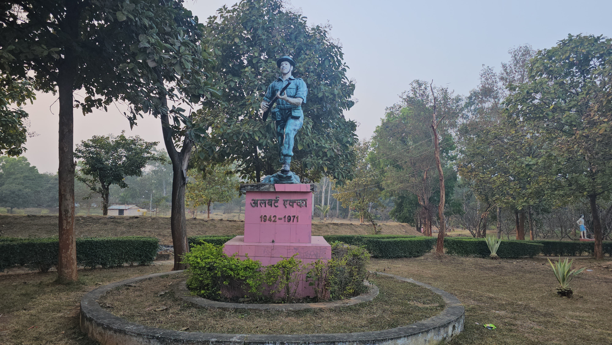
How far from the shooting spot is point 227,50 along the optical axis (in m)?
11.3

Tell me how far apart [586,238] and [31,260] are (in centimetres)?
3048

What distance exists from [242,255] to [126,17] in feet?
15.3

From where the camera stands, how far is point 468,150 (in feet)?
69.5

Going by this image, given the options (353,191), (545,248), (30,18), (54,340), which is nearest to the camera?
(54,340)

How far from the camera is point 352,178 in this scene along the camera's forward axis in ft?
42.1

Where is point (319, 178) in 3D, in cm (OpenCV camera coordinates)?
(56, 24, 1368)

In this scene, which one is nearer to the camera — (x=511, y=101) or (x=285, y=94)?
(x=285, y=94)

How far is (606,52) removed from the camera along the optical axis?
12.3 m

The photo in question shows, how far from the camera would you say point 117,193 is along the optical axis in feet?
203

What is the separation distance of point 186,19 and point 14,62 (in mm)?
3612

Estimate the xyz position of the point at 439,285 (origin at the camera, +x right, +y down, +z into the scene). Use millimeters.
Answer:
(3234, 2740, 8188)

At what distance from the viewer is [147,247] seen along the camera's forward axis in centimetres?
1166

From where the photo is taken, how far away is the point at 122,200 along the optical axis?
186 feet

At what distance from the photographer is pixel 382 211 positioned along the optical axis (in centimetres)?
4684

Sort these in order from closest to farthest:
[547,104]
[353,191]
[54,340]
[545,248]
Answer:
[54,340]
[547,104]
[545,248]
[353,191]

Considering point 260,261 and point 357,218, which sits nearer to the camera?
point 260,261

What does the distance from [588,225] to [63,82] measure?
29.6 m

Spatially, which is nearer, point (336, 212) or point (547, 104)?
point (547, 104)

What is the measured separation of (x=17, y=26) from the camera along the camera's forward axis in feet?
21.0

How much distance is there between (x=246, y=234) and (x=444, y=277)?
255 inches

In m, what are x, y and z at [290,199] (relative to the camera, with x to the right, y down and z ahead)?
(-0.26, 0.47, 5.80)

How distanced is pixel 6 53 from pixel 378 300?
7.05 m
